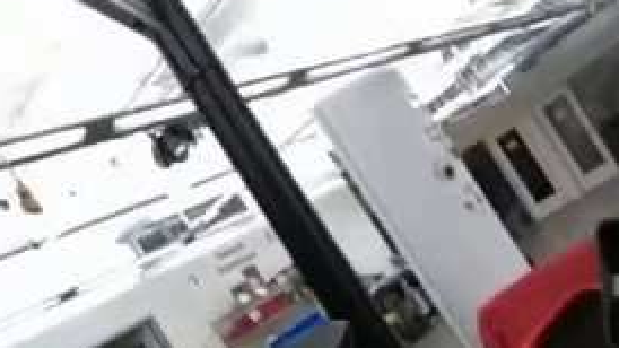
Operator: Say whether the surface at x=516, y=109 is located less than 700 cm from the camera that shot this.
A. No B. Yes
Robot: B.
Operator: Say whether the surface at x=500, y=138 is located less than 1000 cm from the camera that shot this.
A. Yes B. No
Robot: A.
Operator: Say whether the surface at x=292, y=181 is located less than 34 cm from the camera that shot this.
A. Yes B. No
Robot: B.
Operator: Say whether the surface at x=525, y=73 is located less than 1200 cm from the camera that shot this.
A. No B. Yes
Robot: B.
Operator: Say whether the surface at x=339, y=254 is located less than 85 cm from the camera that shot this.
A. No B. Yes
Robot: B.
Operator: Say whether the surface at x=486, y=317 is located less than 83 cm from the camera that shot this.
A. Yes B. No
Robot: B.
